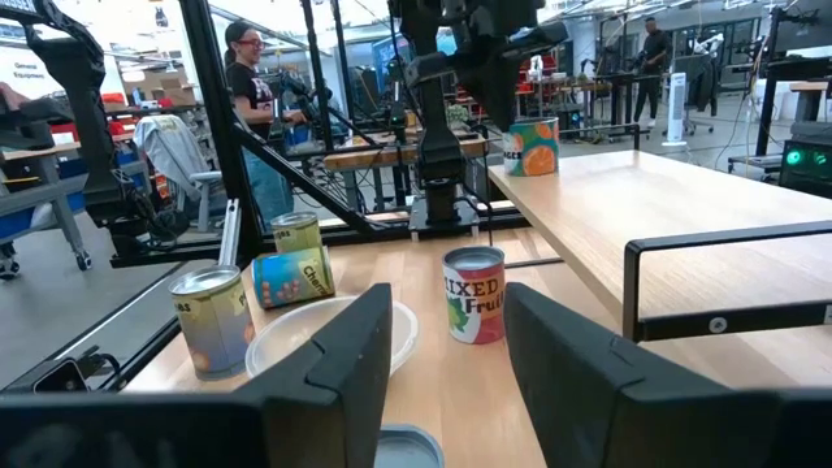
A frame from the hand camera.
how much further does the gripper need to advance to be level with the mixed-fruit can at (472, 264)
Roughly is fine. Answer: roughly 29 cm
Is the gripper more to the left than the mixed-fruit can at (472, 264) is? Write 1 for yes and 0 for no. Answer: 1
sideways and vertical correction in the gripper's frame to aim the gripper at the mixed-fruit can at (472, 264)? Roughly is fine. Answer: right 5 cm and down 13 cm
